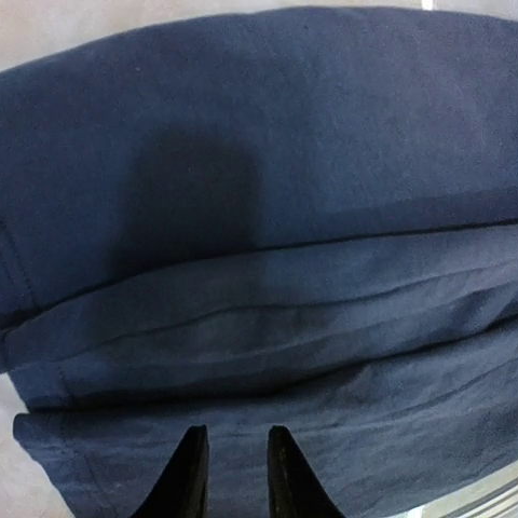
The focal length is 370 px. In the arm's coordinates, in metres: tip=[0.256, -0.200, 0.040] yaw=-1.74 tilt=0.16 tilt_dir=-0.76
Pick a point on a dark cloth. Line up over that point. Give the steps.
Dark cloth: at (302, 220)
Going straight down, the gripper lands at: (228, 365)
Offset right in the image ≈ 0.025 m
Offset up in the image ≈ 0.054 m
Image right, in the arm's axes = (cos(yaw), sin(yaw)) = (cos(-1.74), sin(-1.74)) = (-0.168, -0.986)
Image up, in the arm's axes = (-sin(yaw), cos(yaw)) = (0.986, -0.168)
Move = offset right · image right + offset up · image up = 0.025 · (-0.168, -0.986) + 0.054 · (0.986, -0.168) = (0.049, -0.034) m
Target = tip + move = (0.256, -0.200) + (0.049, -0.034) = (0.305, -0.234) m
Length of the move = √(0.049² + (-0.034)²) = 0.060 m
Already lined up (within 0.02 m)? 0.060 ≥ 0.02, so no
